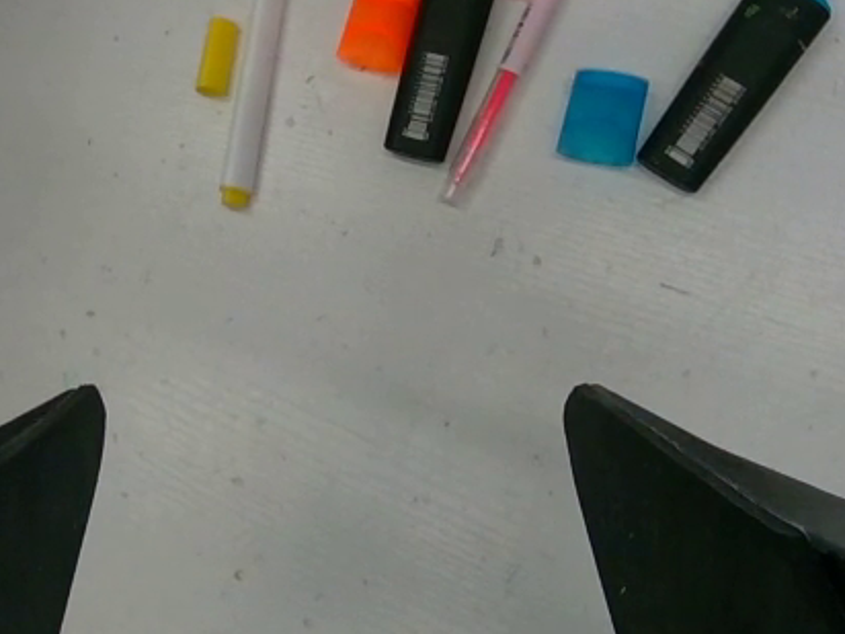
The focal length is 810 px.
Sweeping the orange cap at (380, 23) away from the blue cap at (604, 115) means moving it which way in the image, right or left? Left
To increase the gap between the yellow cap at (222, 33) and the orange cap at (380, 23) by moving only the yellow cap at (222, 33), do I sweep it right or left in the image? Left
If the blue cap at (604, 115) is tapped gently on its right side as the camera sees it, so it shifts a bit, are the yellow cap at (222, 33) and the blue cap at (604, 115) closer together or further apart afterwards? Closer together
